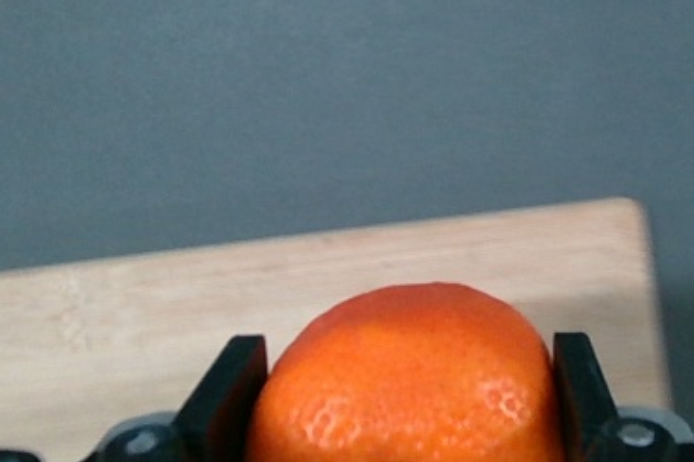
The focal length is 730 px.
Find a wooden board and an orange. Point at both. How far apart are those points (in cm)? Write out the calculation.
Wooden board: pixel (27, 359), depth ≈ 30.5 cm
Orange: pixel (403, 442), depth ≈ 12.2 cm
Offset across the image ≈ 17.9 cm
Depth offset = 30.5 − 12.2 = 18.3 cm
Straight-line distance = √(offset across the image² + depth offset²) = √(17.9² + 18.3²) = 25.6 cm
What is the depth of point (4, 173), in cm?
32.0
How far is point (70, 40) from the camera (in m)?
0.319
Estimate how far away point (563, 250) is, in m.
0.296
